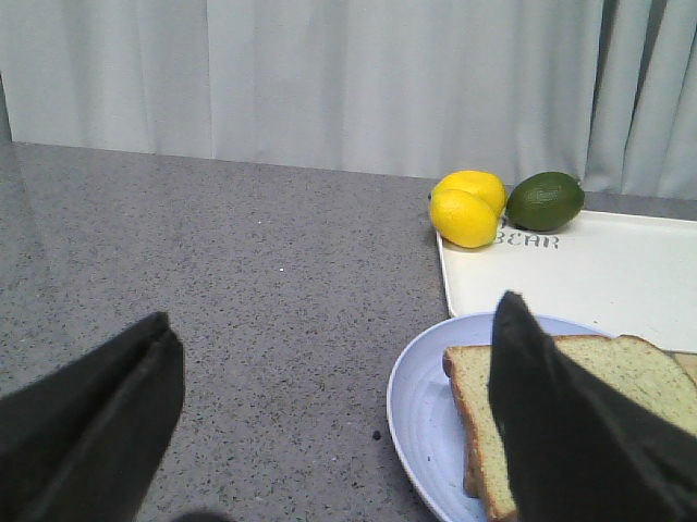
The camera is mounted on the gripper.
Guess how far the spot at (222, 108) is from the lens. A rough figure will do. 73 centimeters.
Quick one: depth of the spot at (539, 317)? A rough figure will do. 43 centimeters.
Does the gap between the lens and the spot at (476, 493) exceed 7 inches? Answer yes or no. Yes.
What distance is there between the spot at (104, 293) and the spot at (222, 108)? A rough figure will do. 34 centimeters.
